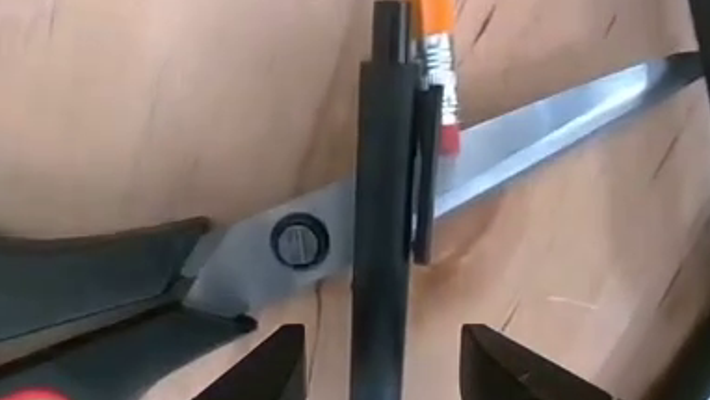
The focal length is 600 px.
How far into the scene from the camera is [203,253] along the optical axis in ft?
0.366

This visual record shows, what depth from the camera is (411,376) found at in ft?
0.408

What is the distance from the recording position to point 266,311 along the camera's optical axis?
0.398 feet

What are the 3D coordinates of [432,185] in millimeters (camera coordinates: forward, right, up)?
(106, 13, 2)

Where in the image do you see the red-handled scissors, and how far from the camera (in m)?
[8, 287], 0.107 m

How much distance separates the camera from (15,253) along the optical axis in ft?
0.353

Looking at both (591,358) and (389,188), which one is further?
(591,358)

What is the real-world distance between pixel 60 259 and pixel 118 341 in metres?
0.018

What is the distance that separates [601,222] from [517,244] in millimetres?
17

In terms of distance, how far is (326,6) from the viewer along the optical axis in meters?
0.114

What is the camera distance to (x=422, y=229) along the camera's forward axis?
10.7 centimetres

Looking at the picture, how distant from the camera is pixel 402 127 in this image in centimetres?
10.2

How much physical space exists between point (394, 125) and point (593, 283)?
55 millimetres

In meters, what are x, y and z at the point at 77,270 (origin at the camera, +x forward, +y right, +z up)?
(0.109, -0.051, -0.013)

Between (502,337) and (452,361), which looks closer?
(502,337)

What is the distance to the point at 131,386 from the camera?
11.2 cm

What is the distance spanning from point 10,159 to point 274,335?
6.4 cm

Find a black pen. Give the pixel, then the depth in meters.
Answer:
(378,242), 0.104 meters

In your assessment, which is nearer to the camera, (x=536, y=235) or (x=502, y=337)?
(x=502, y=337)
